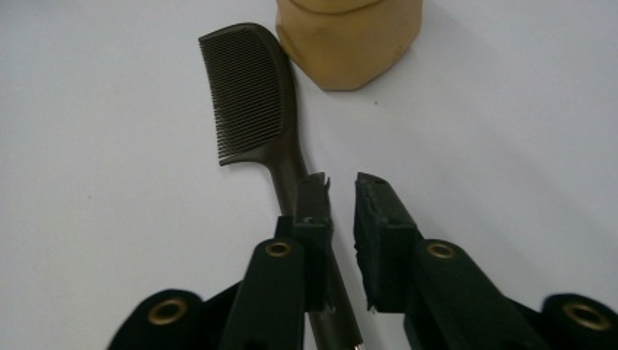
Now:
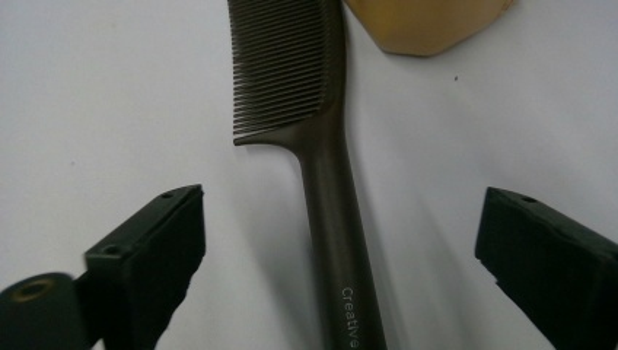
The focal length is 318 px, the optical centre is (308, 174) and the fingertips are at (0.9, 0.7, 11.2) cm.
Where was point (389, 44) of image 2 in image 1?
[325, 84]
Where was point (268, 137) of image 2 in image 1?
[245, 157]
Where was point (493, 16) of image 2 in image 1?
[391, 60]
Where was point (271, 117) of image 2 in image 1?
[246, 142]
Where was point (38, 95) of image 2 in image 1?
[59, 148]
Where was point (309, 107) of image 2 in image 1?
[272, 132]
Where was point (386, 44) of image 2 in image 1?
[323, 84]
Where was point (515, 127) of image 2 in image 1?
[420, 131]
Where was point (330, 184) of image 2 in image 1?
[292, 181]
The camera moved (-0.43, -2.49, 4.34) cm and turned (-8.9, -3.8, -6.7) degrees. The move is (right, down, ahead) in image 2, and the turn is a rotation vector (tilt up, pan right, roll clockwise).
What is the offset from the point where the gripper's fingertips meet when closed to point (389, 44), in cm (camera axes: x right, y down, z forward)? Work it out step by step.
In image 1: (325, 84)
Lens distortion: small
Corrected for the turn = (325, 84) rotated by (8.9, 3.8, 6.7) degrees = (362, 31)
Parallax in x = 362 - 389 = -27 px
Pixels from centre = 362 - 308 = 54 px
Depth = (focal length * move right - pixels from centre * move ahead) / parallax = (318 * (-0.43) - 54 * 4.34) / (-27) = (-136.74 - 234.36) / (-27) = -371.1 / (-27) = 13.7 cm
Right of the camera = (x - centre x) * depth / focal length = (389 - 308) * 13.7 / 318 = 3.5 cm
Down from the camera = (y - centre y) * depth / focal length = (44 - 174) * 13.7 / 318 = -5.6 cm
From the fingertips = (right, down, depth) - fingertips = (3.5, -5.6, 13.7) - (0.9, 0.7, 11.2) = (2.6, -6.3, 2.5) cm
Between the fingers? no
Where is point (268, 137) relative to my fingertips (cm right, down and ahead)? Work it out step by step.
In image 1: (245, 157)
Lens distortion: small
Corrected for the turn = (245, 157) rotated by (8.9, 3.8, 6.7) degrees = (271, 101)
Parallax in y = 101 - 137 = -36 px
Pixels from centre = 101 - 174 = -73 px
Depth = (focal length * move down - pixels from centre * move ahead) / parallax = (318 * (-2.49) - (-73) * 4.34) / (-36) = (-791.82 - (-316.82)) / (-36) = -475 / (-36) = 13.2 cm
Right of the camera = (x - centre x) * depth / focal length = (268 - 308) * 13.2 / 318 = -1.7 cm
Down from the camera = (y - centre y) * depth / focal length = (137 - 174) * 13.2 / 318 = -1.5 cm
From the fingertips = (right, down, depth) - fingertips = (-1.7, -1.5, 13.2) - (0.9, 0.7, 11.2) = (-2.6, -2.2, 2.0) cm
Between the fingers? no
